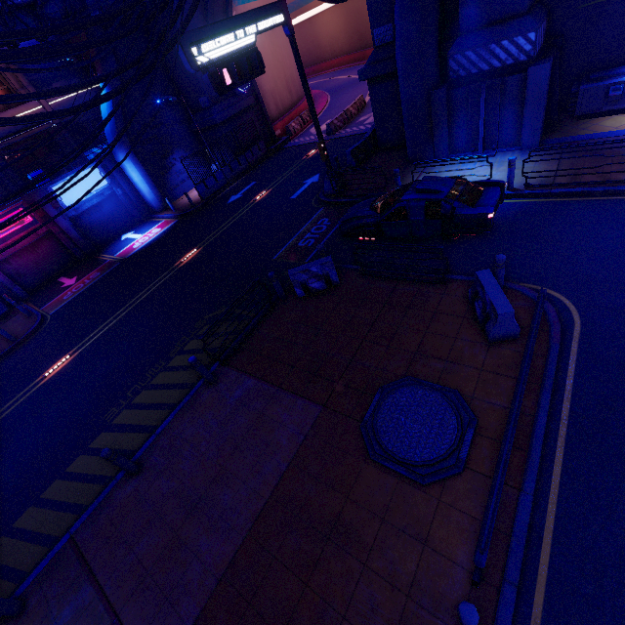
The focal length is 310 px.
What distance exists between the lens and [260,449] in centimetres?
694

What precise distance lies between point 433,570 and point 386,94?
18.9 m

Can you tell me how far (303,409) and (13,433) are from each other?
1067 centimetres

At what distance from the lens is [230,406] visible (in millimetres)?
8078

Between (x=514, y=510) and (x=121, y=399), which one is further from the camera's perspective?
(x=121, y=399)

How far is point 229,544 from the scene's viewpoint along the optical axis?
18.9ft

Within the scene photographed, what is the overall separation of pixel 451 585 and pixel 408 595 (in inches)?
24.7

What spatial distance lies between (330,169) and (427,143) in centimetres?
454

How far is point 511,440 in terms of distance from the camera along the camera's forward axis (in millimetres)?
4371

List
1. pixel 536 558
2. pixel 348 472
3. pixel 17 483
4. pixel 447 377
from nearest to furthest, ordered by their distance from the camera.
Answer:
pixel 536 558, pixel 348 472, pixel 447 377, pixel 17 483

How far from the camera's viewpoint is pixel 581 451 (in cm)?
520

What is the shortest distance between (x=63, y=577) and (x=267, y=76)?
33.6 metres

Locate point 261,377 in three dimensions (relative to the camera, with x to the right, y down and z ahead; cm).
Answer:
(-139, 176, 846)

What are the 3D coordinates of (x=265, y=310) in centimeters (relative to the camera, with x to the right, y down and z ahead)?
(-161, -8, 1059)

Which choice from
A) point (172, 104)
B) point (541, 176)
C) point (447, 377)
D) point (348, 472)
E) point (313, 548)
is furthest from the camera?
point (172, 104)

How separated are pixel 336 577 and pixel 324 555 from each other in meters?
0.35

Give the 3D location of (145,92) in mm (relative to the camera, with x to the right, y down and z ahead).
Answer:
(-2928, -3873, 5496)

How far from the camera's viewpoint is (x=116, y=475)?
26.1ft

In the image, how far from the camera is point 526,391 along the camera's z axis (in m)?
5.98

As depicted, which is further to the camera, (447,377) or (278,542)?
(447,377)

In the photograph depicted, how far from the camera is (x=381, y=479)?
18.7 feet

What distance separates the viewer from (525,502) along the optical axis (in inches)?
190

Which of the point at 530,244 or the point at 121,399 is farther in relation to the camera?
the point at 121,399
